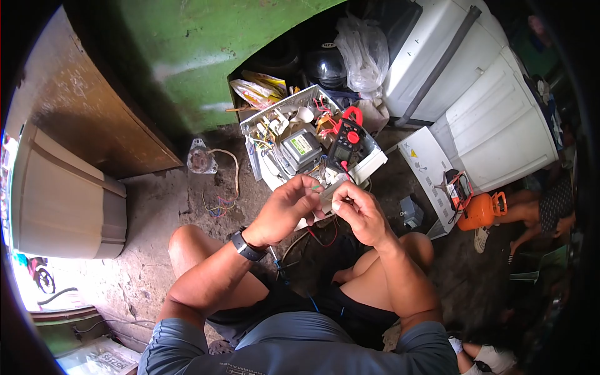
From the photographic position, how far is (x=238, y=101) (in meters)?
0.717

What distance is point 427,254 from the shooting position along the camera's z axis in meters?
0.347

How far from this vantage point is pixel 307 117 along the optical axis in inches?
19.64

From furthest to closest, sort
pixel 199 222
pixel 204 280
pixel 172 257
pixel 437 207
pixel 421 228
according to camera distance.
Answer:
pixel 421 228, pixel 199 222, pixel 437 207, pixel 172 257, pixel 204 280

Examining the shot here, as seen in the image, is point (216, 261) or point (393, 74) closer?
point (216, 261)

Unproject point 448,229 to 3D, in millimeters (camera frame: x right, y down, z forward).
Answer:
(671, 195, 624)

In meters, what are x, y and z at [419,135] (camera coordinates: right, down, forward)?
(0.575, -0.228, 0.735)

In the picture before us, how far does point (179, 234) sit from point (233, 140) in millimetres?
611

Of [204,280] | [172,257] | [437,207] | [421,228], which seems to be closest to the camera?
[204,280]

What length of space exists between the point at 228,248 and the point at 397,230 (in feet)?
2.854

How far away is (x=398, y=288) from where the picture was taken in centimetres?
30.3

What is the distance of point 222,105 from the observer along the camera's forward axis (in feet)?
2.161

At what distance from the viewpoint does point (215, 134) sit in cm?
84.5

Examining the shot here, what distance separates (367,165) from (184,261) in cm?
46.8

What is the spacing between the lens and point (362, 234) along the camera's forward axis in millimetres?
284

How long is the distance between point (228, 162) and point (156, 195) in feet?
1.451

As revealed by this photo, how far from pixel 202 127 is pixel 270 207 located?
2.209 ft

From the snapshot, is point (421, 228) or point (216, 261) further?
point (421, 228)

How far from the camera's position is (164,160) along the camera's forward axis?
736 mm

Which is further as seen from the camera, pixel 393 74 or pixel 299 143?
pixel 393 74

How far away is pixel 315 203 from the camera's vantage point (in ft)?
1.030

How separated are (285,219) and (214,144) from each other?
72.8 cm

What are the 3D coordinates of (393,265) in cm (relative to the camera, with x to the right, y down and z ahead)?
(18.2, 14.8, 29.9)
